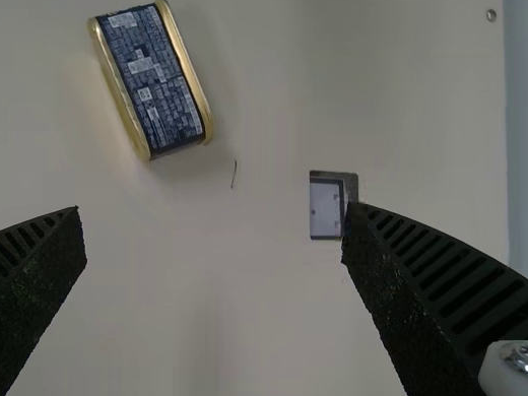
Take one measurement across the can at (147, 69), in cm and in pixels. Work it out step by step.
Actual size ≈ 9.6 cm
Edge pixels: (124, 10), (179, 148)
Size in pixels = √((179 - 124)² + (148 - 10)²) = 149 px
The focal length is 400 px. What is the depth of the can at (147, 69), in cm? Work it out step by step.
Depth = focal length × actual size / size in pixels = 400 × 9.6 / 149 = 25.8 cm
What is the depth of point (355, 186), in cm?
36.8
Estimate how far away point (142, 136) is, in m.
0.258
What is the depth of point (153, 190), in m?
0.307
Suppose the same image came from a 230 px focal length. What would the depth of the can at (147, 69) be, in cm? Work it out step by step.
Depth = focal length × actual size / size in pixels = 230 × 9.6 / 149 = 14.8 cm
